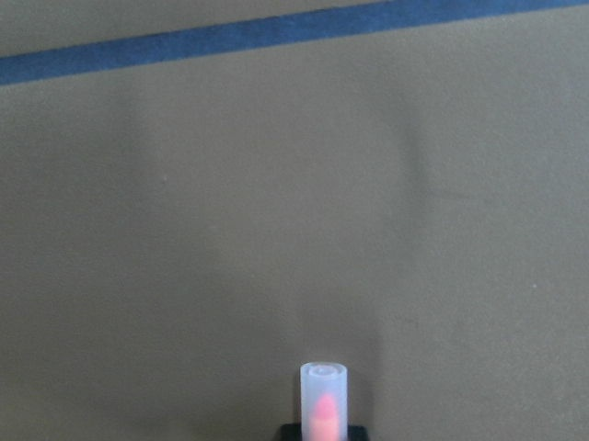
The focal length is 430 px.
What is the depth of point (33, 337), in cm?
15.4
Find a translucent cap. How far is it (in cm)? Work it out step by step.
Position in the image: (324, 380)
Opposite edges: (301, 401), (346, 401)
Span in pixels = 346 − 301 = 45 px
Real span ≈ 1.5 cm
Depth = focal length × real span / span in pixels = 430 × 1.5 / 45 = 14.3 cm
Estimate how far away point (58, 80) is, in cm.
15.2
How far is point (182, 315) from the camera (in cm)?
15.2
